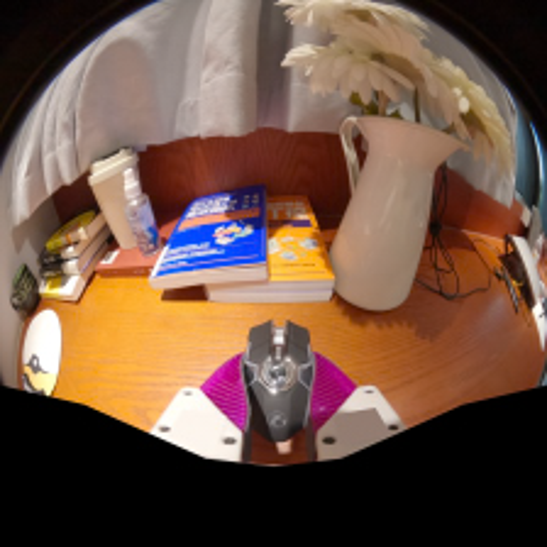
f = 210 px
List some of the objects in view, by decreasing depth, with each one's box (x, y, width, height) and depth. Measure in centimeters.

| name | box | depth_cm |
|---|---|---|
| red book | [95, 220, 83, 56] | 28.3 |
| orange book | [269, 195, 66, 88] | 27.6 |
| clear spray bottle | [125, 168, 36, 88] | 26.1 |
| blue book | [149, 186, 120, 102] | 26.1 |
| yellow book | [205, 195, 130, 108] | 24.5 |
| white pitcher vase | [330, 117, 136, 193] | 19.9 |

